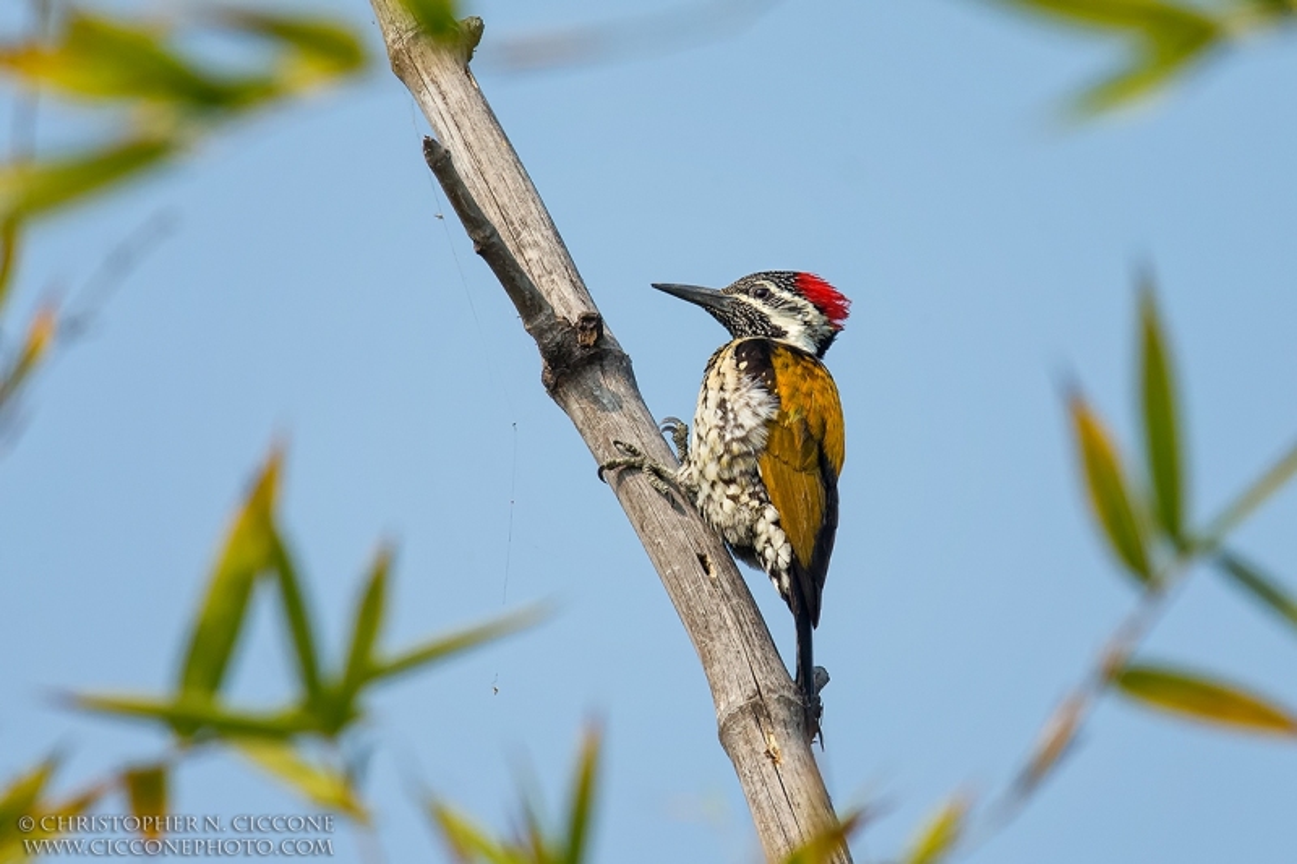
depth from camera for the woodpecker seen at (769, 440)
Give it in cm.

Somewhere near 115.0 cm.

